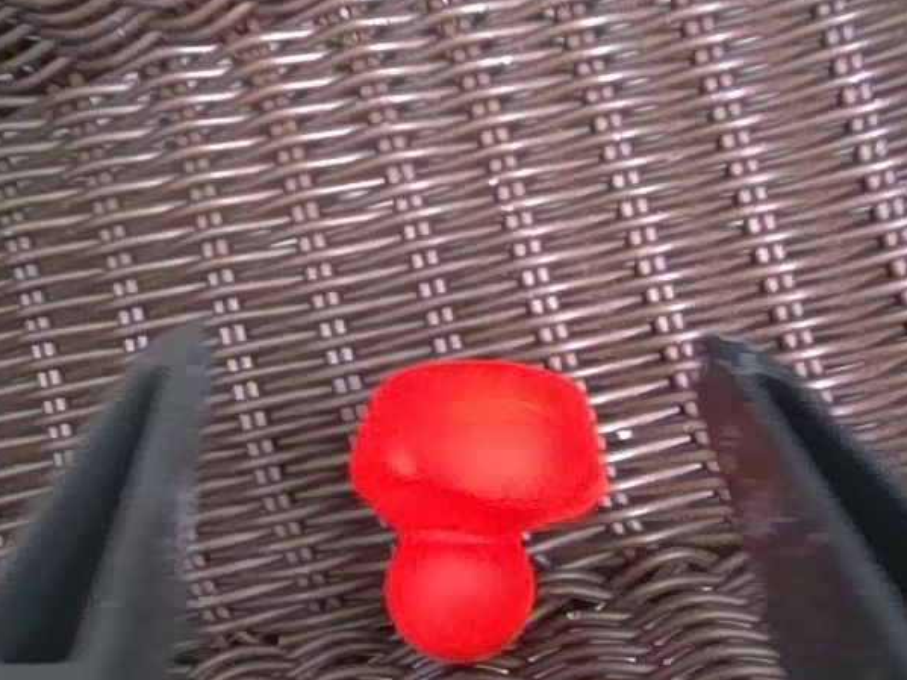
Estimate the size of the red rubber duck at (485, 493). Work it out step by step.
Actual size ≈ 4.9 cm
Edges: (449, 361), (522, 625)
Size in the image = √((522 − 449)² + (625 − 361)²) = 274 px
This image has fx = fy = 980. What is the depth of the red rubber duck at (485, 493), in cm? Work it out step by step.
Depth = focal length × actual size ÷ size in the image = 980 × 4.9 ÷ 274 = 17.5 cm
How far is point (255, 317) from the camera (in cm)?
20.4
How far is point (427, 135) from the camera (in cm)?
20.0
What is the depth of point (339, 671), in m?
0.189
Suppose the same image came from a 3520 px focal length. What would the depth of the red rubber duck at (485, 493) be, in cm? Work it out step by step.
Depth = focal length × actual size ÷ size in the image = 3520 × 4.9 ÷ 274 = 62.9 cm
